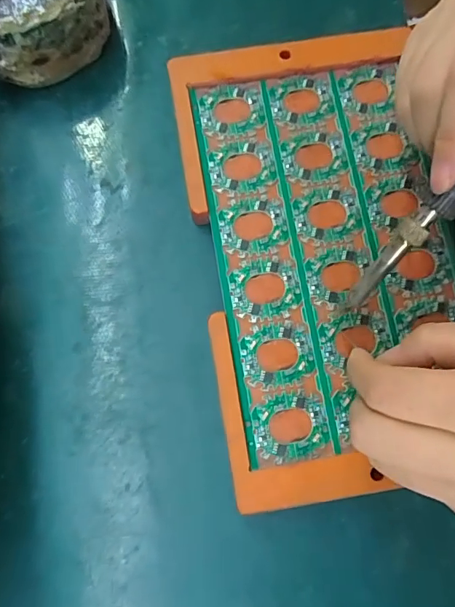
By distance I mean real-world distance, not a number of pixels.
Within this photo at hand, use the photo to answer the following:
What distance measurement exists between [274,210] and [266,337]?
0.067m

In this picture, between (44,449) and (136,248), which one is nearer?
(44,449)

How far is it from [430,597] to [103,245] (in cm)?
23.5

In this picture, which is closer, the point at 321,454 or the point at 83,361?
the point at 321,454

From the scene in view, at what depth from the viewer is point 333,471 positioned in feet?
0.680

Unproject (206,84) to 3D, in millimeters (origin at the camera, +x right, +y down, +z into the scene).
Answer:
(-11, -121, 259)

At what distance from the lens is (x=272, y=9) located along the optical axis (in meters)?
0.286

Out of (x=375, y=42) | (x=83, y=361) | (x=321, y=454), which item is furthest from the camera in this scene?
(x=375, y=42)

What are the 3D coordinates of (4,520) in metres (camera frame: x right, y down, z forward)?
(-0.105, 0.102, 0.217)

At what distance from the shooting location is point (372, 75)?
26.1cm

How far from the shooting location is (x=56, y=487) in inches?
8.69

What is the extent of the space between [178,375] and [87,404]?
4.7 cm

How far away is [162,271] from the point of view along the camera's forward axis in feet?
0.805

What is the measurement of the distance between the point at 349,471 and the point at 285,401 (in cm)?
4.3

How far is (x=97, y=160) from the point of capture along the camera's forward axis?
0.263m

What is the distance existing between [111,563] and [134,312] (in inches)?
4.73

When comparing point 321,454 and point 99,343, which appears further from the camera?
point 99,343

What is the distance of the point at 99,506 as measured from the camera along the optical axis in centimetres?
21.9

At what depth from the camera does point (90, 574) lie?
211 mm

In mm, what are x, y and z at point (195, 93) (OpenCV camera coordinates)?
(-18, -116, 261)

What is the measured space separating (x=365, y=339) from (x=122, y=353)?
0.123 metres

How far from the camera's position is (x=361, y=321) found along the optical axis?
228 millimetres

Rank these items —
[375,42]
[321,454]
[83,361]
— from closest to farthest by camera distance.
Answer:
[321,454] → [83,361] → [375,42]
